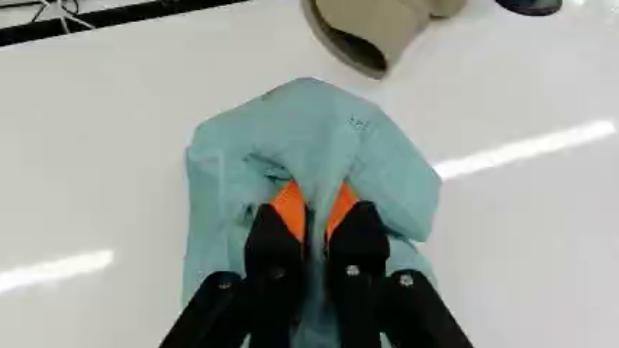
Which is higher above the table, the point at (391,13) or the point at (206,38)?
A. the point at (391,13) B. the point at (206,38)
A.
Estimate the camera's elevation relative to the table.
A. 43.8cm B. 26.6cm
B.
